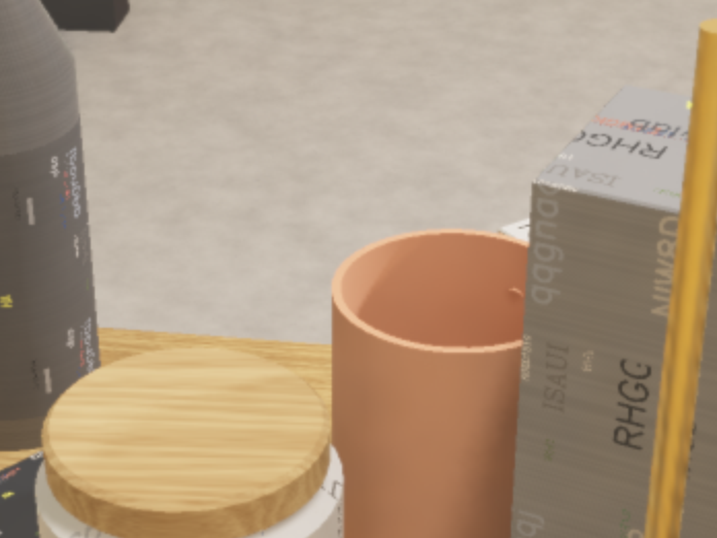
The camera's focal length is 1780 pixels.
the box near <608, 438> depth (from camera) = 0.499 meters
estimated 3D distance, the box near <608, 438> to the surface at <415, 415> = 0.090 meters
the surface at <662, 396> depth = 0.412 meters
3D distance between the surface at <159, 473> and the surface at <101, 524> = 0.021 meters
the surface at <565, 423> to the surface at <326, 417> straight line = 0.067 meters
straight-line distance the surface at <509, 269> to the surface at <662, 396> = 0.219 meters
